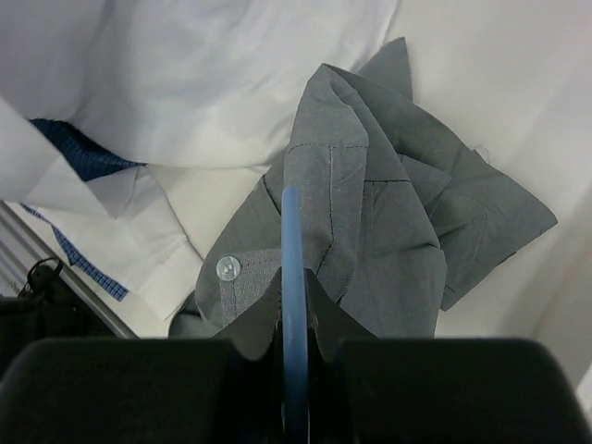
(1) Which is further into the scene, pixel column 544, row 64 or pixel column 69, row 324?
Solution: Pixel column 69, row 324
(2) Depth-wise, pixel column 205, row 44 or pixel column 15, row 255: which comes first?
Solution: Pixel column 205, row 44
(3) How far away does pixel column 473, row 214 sit from the point where this was shot?
Solution: 0.381m
(4) How far into the scene is pixel column 199, row 311, counting from the camera?
Solution: 0.441m
(5) Quick one: depth of pixel column 214, row 292?
Solution: 0.429m
(6) From pixel column 544, row 64, how far is pixel column 69, row 324?
Solution: 0.666m
